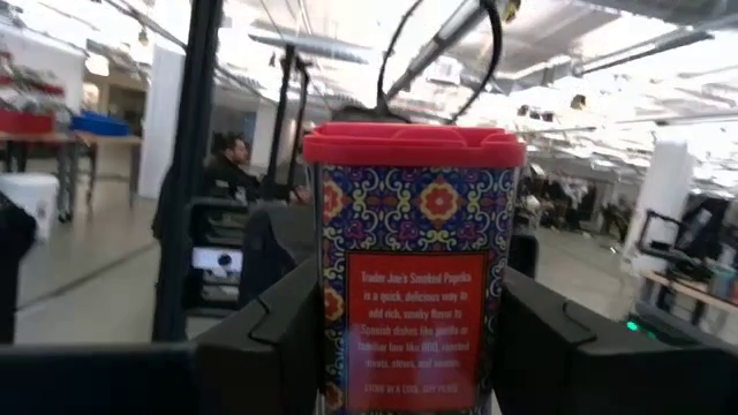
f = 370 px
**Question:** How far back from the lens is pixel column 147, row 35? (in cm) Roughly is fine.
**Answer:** Maybe 478 cm.

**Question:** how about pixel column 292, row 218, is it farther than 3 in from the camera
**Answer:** yes

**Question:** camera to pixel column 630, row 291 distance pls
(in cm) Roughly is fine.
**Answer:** 460 cm.

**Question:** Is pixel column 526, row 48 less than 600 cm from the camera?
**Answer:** yes

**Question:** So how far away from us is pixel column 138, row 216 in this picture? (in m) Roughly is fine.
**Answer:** Pixel column 138, row 216 sits about 4.68 m away.

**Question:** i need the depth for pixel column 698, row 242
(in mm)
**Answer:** Estimated at 3118 mm.

